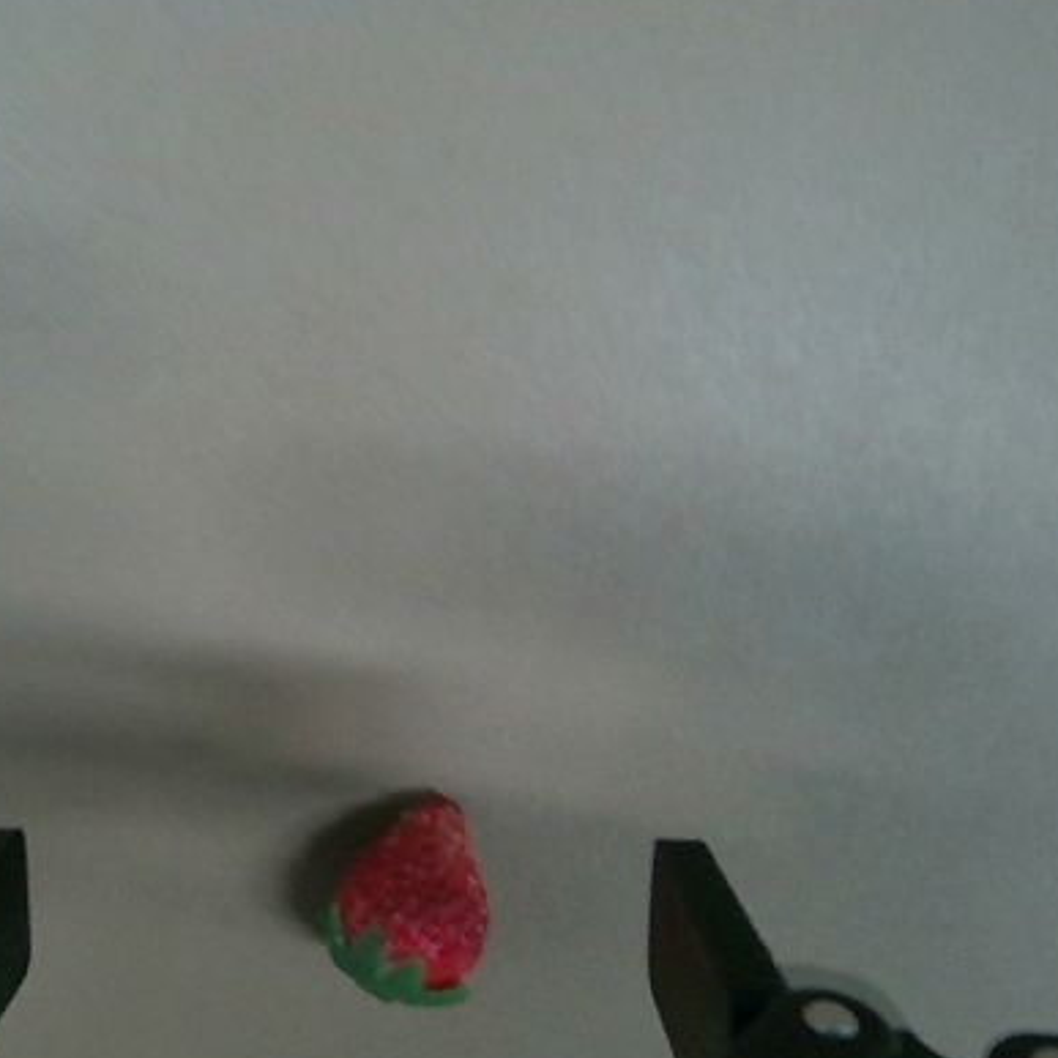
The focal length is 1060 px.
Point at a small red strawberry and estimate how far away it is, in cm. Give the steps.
Position in the image: (408, 922)
Edge pixels: (394, 998), (431, 796)
Size in the image = √((431 - 394)² + (998 - 796)²) = 205 px
True size ≈ 3.7 cm
Depth = focal length × true size / size in the image = 1060 × 3.7 / 205 = 19.1 cm
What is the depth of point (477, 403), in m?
0.200
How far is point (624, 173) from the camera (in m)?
0.196
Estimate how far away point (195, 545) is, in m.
0.198
